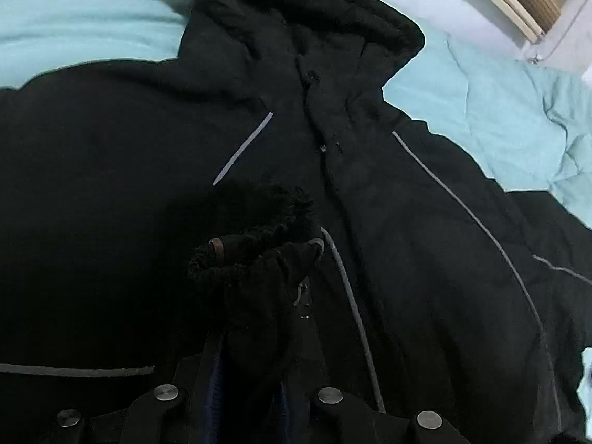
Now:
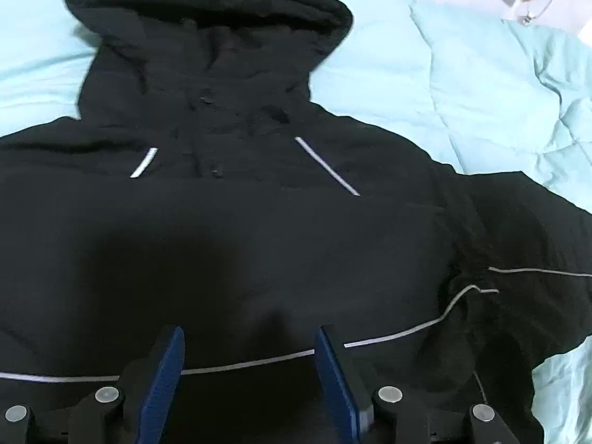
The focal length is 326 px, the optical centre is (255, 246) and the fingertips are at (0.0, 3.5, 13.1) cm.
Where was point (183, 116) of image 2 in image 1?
[296, 90]
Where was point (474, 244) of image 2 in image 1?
[530, 245]
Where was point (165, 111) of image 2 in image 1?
[277, 81]
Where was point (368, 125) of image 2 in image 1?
[434, 134]
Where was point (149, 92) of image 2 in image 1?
[263, 59]
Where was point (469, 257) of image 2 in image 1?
[531, 254]
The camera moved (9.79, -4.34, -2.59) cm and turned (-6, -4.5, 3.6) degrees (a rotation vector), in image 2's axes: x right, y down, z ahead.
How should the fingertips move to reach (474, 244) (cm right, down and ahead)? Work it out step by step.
In image 1: (530, 245)
Lens distortion: too large to triangulate
Depth ≈ 24.3 cm
Right of the camera ≈ 19.6 cm
Down from the camera ≈ -0.2 cm
Offset = (right, down, depth) − fingertips = (19.6, -0.2, 24.3) − (0.0, 3.5, 13.1) = (19.6, -3.7, 11.2) cm
Between the fingers? no
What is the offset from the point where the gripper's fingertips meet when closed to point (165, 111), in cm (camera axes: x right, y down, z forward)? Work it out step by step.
In image 1: (277, 81)
Lens distortion: too large to triangulate
Depth ≈ 23.7 cm
Right of the camera ≈ -7.2 cm
Down from the camera ≈ -10.8 cm
Offset = (right, down, depth) − fingertips = (-7.2, -10.8, 23.7) − (0.0, 3.5, 13.1) = (-7.2, -14.3, 10.6) cm
Between the fingers? no
